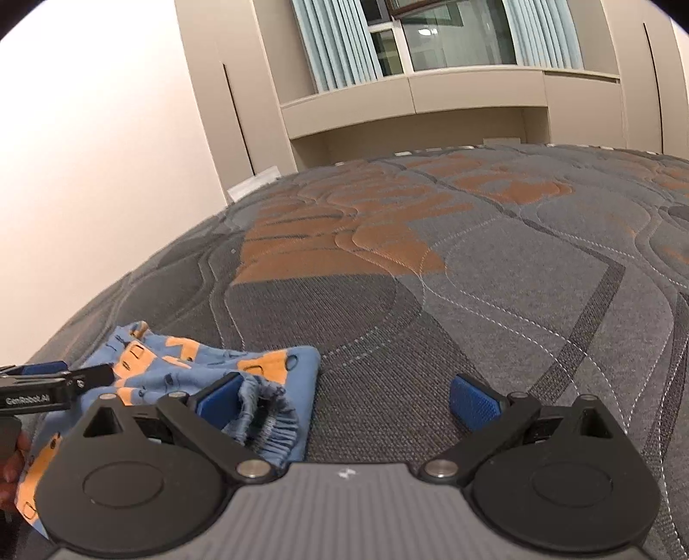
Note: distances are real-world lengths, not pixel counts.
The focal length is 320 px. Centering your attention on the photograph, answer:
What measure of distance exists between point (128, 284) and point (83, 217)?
0.998 metres

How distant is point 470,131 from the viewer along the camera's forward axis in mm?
1702

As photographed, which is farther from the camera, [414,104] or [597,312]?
[414,104]

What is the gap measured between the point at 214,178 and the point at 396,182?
1554mm

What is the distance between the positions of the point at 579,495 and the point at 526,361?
15.0 centimetres

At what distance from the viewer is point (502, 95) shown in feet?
3.813

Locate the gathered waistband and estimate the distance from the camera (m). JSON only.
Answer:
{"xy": [267, 414], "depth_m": 0.132}

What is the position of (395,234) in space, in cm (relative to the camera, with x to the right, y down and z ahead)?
(6.0, -8.1, 40.2)

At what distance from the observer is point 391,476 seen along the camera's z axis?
2.22 inches

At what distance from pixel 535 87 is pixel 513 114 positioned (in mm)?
508

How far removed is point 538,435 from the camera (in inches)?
3.03

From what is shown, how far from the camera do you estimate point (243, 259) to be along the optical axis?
0.451 m

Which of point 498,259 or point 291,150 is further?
point 291,150

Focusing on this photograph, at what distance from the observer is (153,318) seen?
0.354 m

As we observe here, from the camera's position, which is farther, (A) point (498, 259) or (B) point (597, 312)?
(A) point (498, 259)

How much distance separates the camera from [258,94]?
1471 millimetres

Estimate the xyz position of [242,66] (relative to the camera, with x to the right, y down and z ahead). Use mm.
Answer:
(-602, -1316, 1385)

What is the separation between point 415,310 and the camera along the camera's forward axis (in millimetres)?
254

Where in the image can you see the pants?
[181, 366]
